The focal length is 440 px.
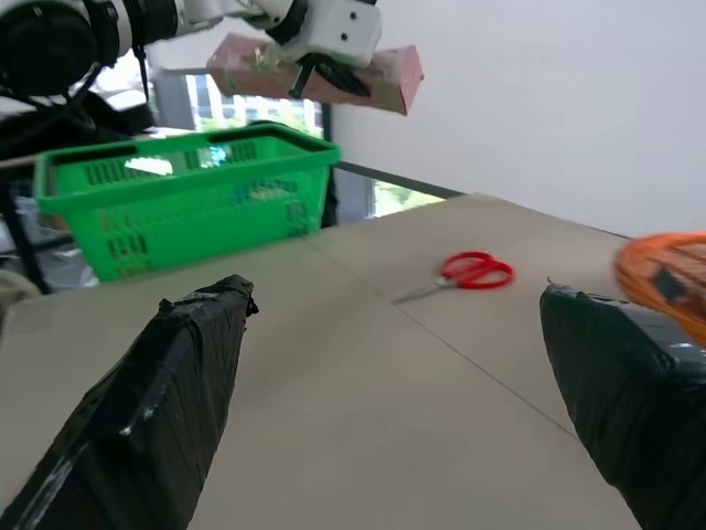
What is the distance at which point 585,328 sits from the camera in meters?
0.081

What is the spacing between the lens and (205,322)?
0.247ft

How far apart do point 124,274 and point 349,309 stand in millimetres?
310

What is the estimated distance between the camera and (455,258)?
1.849 ft

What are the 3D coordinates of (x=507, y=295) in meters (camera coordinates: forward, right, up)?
(0.487, 0.180, -0.034)

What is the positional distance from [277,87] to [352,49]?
129mm

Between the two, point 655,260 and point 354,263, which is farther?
point 354,263

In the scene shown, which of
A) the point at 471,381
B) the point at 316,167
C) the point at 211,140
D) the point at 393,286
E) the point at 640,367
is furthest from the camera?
the point at 211,140

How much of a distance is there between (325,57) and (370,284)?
256 mm

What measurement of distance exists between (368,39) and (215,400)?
34.8 centimetres

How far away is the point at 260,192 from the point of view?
0.624 meters

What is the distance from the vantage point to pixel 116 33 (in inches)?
12.57

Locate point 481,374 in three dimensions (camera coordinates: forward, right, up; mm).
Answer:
(369, 114, -93)

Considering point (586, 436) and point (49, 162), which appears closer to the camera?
point (586, 436)

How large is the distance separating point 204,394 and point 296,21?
0.361m

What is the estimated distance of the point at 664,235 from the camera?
0.444 meters

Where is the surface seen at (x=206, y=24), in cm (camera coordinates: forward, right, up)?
(35.3, -11.4, 19.6)

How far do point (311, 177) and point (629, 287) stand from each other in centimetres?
43.4

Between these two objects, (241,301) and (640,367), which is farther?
(241,301)

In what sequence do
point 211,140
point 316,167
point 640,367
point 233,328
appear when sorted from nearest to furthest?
point 640,367 → point 233,328 → point 316,167 → point 211,140

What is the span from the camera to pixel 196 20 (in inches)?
13.61

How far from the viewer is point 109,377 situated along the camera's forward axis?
6.2 cm

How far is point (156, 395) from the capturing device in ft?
0.192
